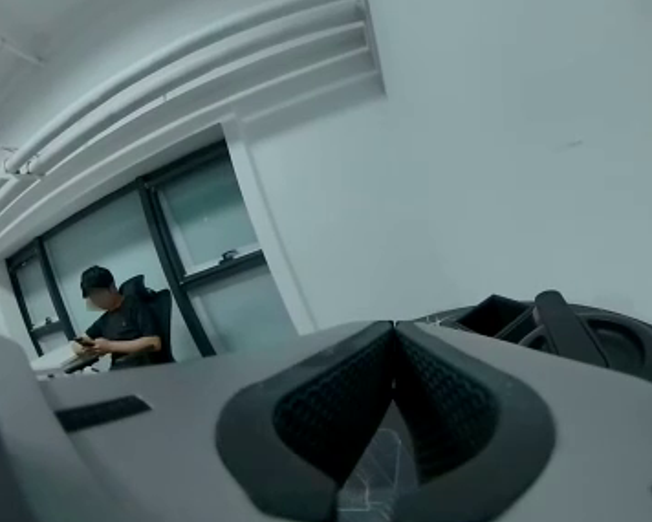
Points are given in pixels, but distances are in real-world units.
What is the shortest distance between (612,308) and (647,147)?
29.6 cm

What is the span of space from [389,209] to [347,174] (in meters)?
0.324

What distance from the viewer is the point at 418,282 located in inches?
65.87

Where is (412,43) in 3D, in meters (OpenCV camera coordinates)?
(0.262, -0.721, 0.701)

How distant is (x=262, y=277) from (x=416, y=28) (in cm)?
184.8

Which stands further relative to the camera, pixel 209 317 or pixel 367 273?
pixel 209 317

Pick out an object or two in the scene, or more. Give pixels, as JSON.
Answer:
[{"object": "black kettle", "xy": [619, 352]}, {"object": "person", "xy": [116, 317]}]

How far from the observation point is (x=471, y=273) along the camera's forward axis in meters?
1.118

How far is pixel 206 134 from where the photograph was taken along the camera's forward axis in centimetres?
167.6

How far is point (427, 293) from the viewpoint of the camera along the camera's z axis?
1.686 m

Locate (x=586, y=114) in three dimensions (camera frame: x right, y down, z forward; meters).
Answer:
(0.354, -0.185, 0.233)

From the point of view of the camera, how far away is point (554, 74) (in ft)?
0.831

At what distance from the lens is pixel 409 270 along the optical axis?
1.659 metres

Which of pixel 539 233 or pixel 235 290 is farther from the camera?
pixel 235 290

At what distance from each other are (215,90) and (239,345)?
73.45 inches

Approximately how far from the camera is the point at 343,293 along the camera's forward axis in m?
1.753

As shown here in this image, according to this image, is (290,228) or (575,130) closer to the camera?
(575,130)

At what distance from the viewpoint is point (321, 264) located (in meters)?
1.721
